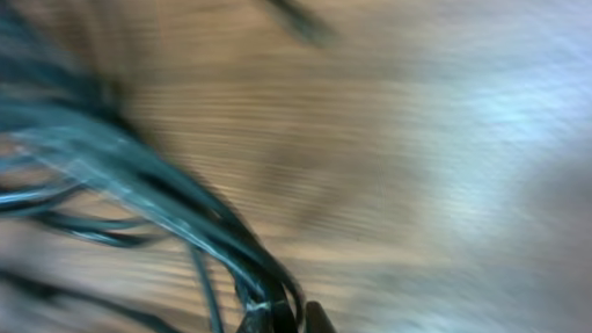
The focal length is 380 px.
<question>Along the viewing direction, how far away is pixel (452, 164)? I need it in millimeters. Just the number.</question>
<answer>156</answer>
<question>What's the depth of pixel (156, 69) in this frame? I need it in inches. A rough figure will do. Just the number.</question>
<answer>10</answer>
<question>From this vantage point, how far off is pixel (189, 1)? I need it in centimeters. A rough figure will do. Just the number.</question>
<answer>24</answer>
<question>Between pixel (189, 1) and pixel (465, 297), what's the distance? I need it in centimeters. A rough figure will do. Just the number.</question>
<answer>23</answer>
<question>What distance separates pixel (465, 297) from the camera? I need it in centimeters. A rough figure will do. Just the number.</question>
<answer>15</answer>
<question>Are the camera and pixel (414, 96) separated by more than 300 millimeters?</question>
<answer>No.</answer>
